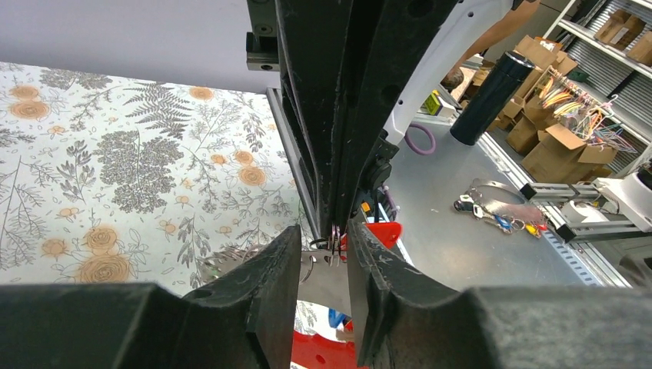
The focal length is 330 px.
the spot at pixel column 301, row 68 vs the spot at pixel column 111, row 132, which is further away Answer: Between the spot at pixel column 301, row 68 and the spot at pixel column 111, row 132, the greater distance from the camera belongs to the spot at pixel column 111, row 132.
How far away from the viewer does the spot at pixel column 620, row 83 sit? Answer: The spot at pixel column 620, row 83 is at a depth of 308.5 centimetres.
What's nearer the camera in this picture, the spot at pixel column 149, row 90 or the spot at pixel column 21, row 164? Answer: Of the spot at pixel column 149, row 90 and the spot at pixel column 21, row 164, the camera is closer to the spot at pixel column 21, row 164.
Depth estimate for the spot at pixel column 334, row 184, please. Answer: Looking through the camera, the spot at pixel column 334, row 184 is about 14.2 centimetres away.
